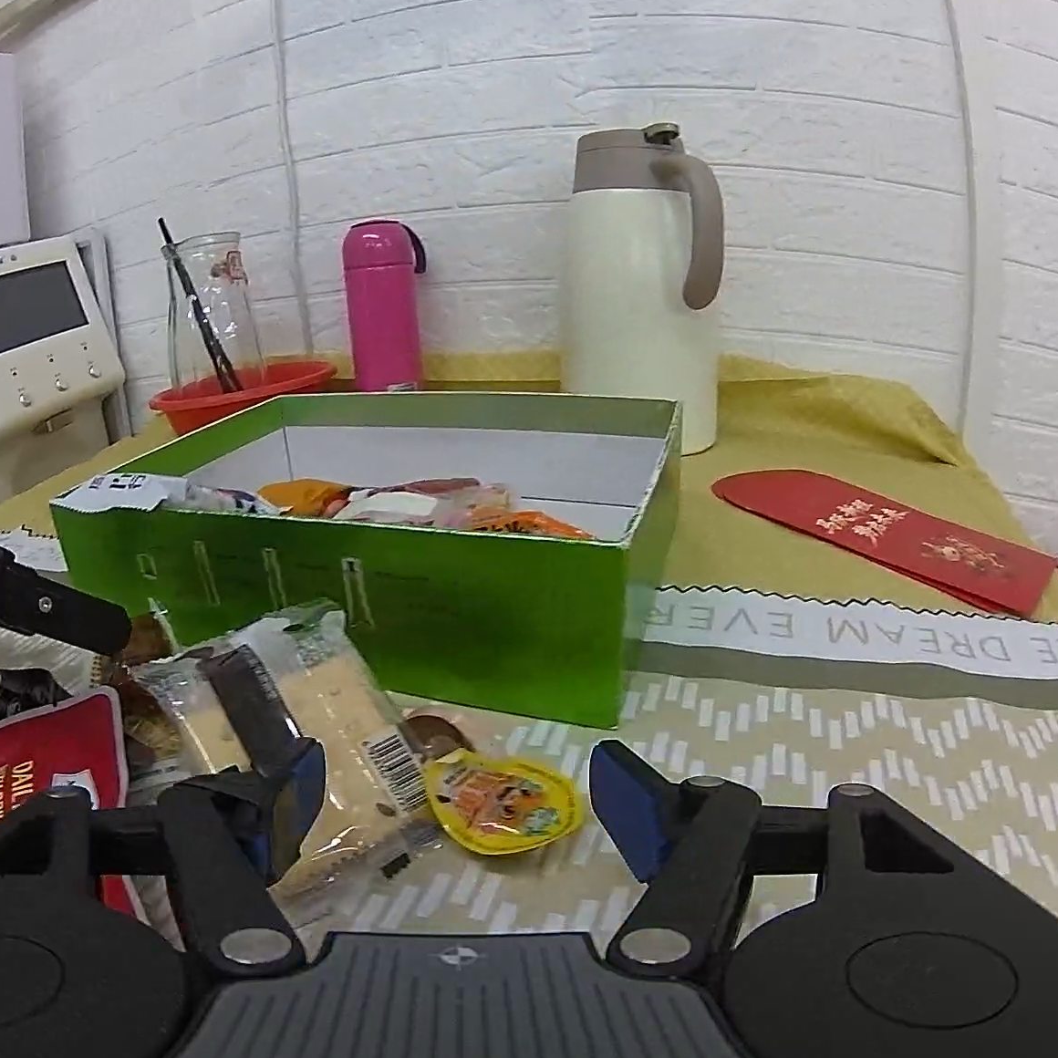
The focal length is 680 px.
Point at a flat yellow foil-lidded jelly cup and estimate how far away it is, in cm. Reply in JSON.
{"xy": [502, 803], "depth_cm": 18.2}
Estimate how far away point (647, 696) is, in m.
0.24
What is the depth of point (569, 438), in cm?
40.1
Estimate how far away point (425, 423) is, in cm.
43.3
